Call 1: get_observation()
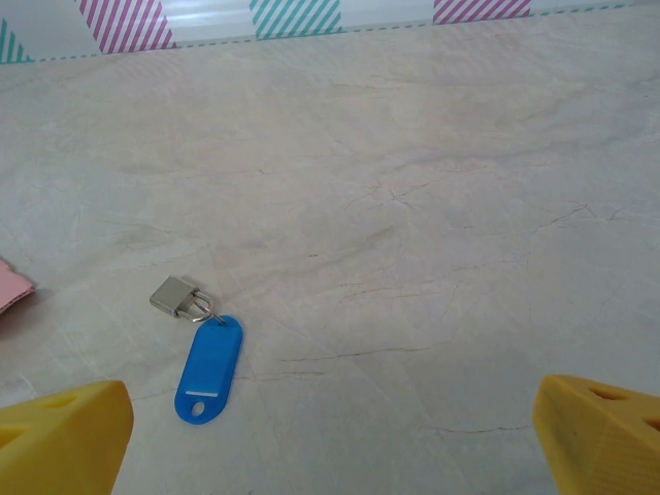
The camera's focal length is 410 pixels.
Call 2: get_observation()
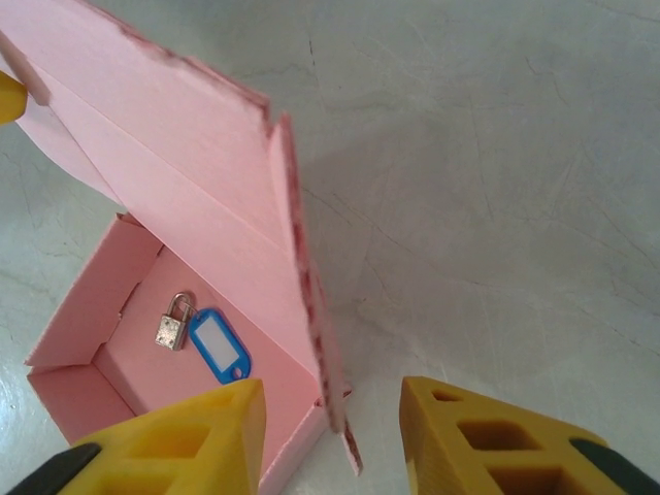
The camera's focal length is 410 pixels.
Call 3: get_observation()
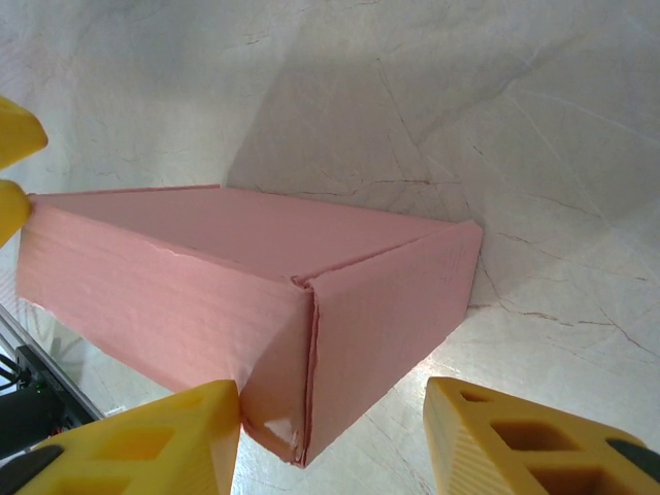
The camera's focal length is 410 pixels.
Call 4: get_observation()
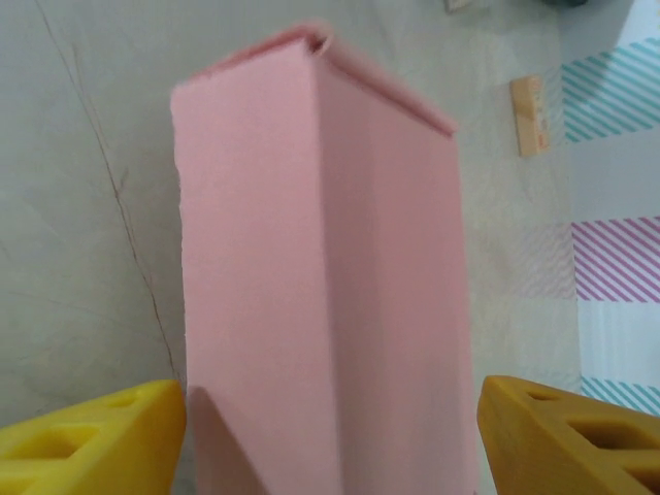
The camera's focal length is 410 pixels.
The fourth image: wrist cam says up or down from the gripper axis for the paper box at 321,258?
up

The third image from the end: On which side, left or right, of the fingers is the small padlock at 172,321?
left

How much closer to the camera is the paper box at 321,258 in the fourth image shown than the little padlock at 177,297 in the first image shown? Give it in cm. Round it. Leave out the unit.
12

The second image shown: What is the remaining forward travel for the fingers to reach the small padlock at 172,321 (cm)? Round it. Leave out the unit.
13

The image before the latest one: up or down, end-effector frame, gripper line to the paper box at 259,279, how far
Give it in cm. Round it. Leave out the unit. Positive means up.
3

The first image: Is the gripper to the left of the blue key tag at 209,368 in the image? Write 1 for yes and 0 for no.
0

